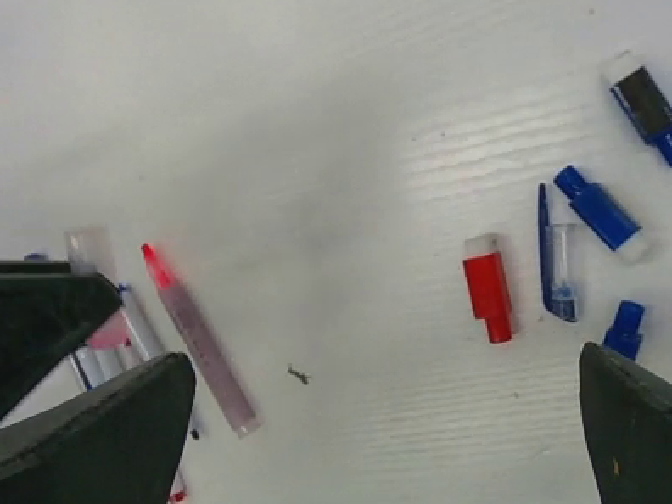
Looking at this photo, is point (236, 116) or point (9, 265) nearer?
point (9, 265)

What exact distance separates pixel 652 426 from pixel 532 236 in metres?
0.15

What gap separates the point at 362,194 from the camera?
0.28 metres

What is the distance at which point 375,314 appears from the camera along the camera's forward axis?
0.28 meters

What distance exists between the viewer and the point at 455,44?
0.25m

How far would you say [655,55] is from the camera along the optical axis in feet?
0.71

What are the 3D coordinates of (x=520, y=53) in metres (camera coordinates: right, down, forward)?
(0.066, -0.072, 0.239)

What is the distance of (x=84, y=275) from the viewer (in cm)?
20.8

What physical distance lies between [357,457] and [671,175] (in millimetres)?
173

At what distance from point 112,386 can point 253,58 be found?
206 millimetres

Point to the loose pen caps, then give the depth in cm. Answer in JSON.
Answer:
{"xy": [486, 291], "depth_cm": 24.1}

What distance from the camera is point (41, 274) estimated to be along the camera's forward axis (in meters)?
0.21

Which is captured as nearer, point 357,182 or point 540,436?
point 540,436

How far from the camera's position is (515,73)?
240 millimetres

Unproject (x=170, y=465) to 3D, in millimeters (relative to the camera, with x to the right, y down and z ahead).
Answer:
(-33, 43, 138)

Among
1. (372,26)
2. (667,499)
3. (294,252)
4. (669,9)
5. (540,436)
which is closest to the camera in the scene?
(667,499)

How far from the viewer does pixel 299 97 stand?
11.36 inches

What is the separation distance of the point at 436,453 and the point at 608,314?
9.2cm
